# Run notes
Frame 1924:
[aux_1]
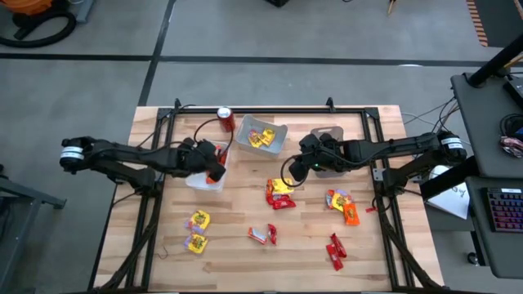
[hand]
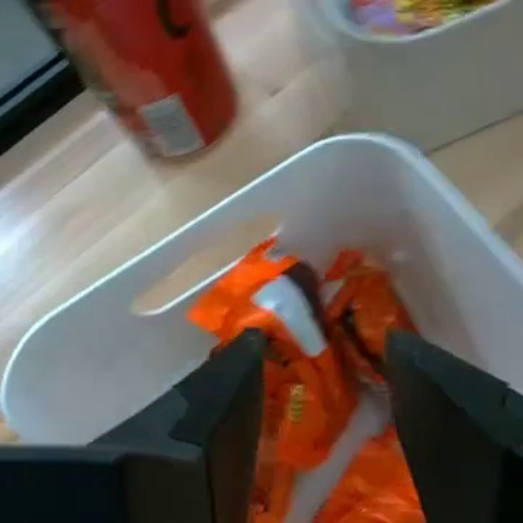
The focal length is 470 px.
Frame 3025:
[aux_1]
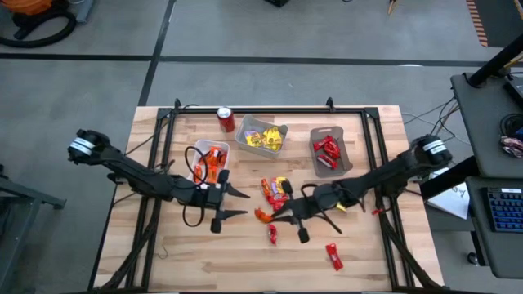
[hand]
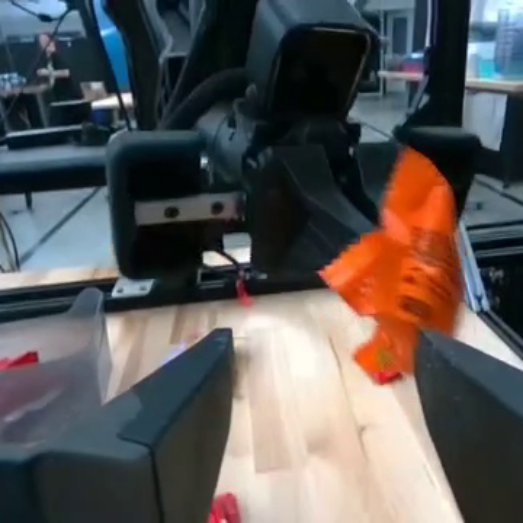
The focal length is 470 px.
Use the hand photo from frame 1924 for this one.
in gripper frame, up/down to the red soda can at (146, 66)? Up by 6.7 cm.
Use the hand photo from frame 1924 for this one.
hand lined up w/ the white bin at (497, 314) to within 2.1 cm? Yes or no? No.
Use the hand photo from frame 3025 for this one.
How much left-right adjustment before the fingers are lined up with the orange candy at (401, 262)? Right by 2.7 cm.
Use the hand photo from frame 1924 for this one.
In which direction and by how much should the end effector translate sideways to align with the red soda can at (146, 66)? Left by 6.6 cm.
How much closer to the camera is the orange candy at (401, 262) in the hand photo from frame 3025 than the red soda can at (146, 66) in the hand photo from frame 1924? 4.3 cm.
